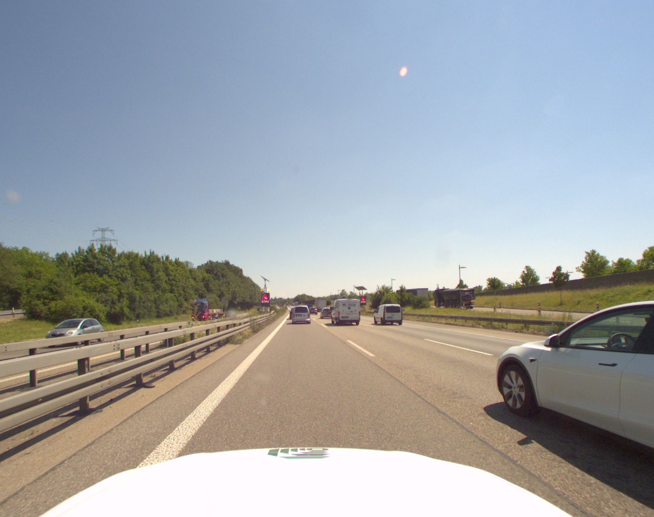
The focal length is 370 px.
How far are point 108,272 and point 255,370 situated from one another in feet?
192

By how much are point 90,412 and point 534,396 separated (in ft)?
20.6

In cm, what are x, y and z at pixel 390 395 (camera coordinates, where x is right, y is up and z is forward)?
(105, -231, 625)

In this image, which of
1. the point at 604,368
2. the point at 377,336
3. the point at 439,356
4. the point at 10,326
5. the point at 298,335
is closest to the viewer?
the point at 604,368

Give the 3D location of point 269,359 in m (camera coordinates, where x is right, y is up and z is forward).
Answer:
(-1.76, -2.99, 10.73)

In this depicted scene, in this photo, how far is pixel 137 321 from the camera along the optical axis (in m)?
58.0

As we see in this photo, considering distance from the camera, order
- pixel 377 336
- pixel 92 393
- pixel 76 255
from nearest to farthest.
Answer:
pixel 92 393 < pixel 377 336 < pixel 76 255

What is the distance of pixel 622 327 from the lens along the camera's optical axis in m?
3.94

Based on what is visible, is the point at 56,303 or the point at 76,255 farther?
the point at 76,255

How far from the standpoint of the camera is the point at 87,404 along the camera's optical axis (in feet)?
16.8

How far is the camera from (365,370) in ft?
28.8

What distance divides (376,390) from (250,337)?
1318 cm

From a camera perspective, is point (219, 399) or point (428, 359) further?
point (428, 359)

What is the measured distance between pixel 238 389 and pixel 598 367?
215 inches

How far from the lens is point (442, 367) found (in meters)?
9.23

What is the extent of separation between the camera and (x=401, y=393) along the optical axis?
21.1 ft

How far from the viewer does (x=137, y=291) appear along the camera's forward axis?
60.6 m

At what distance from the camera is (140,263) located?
227ft

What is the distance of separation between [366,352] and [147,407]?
27.1 ft

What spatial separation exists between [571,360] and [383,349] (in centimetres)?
933

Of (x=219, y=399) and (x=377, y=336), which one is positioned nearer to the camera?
(x=219, y=399)

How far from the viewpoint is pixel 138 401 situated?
581 centimetres

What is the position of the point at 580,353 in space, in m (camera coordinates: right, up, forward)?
(2.82, -1.07, 4.36)
